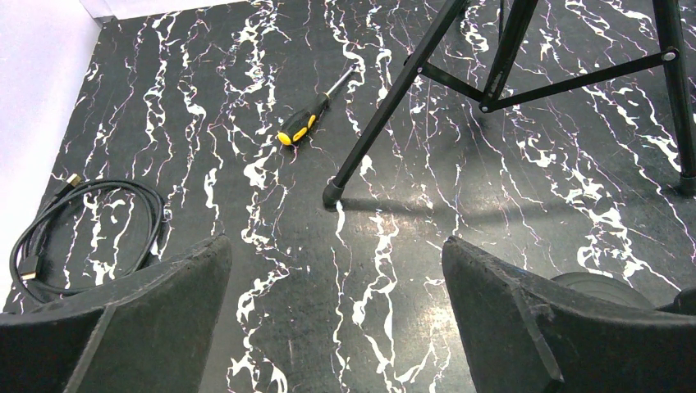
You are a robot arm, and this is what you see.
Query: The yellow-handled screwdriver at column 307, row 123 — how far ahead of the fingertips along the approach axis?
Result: 25.3 cm in the pointing direction.
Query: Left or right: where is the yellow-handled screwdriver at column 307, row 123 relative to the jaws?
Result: From what I can see, left.
